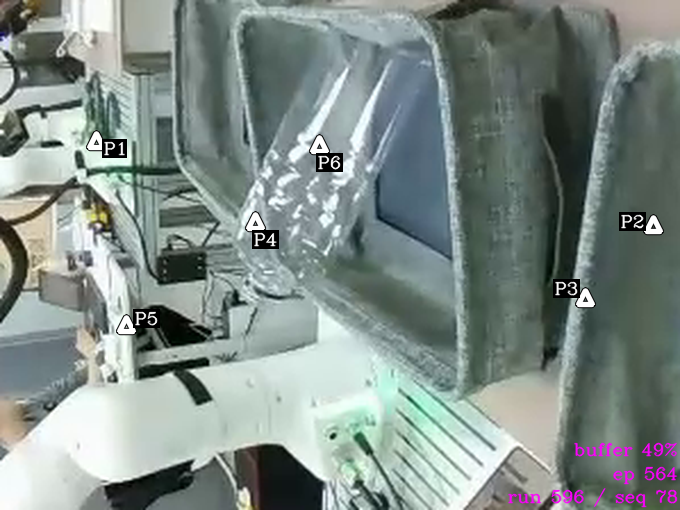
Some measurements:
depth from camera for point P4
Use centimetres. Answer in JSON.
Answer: {"value_cm": 63.8}
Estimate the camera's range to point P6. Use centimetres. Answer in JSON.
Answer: {"value_cm": 60.5}
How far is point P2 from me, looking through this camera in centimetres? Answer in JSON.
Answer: {"value_cm": 35.1}
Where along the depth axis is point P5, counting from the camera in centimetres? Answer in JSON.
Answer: {"value_cm": 264.2}
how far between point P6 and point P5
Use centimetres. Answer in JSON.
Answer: {"value_cm": 217.3}
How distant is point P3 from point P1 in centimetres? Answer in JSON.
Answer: {"value_cm": 226.5}
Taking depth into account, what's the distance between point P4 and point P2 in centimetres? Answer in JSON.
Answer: {"value_cm": 35.3}
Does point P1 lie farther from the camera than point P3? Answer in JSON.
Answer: {"value": true}
